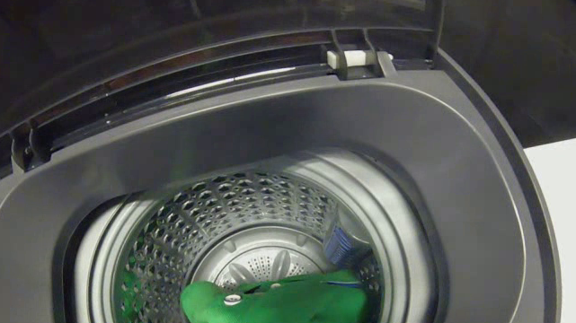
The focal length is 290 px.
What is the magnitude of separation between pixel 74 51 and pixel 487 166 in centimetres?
25.0

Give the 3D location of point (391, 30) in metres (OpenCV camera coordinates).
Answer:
(0.071, -0.105, 0.173)

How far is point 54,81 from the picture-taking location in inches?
5.58

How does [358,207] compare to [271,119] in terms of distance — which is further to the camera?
[358,207]

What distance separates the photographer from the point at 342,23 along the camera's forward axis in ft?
0.545

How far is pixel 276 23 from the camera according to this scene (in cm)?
16.1

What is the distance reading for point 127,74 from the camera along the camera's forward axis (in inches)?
6.34

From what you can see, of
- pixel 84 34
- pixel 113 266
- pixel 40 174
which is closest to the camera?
pixel 84 34

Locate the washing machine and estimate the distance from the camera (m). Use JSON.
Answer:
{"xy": [474, 187], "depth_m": 0.150}

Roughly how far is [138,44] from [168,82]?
0.037 m

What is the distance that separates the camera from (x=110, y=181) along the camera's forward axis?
0.599 feet

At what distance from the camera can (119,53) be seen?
5.80 inches

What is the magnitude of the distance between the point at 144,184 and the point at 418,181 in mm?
200

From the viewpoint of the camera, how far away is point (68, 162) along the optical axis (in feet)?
0.512

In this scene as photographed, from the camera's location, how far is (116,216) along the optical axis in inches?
8.02

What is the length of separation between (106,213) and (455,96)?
274 mm

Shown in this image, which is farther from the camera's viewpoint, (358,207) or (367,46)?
(358,207)

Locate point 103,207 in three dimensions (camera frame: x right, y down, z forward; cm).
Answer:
(-15.0, 3.7, 20.4)
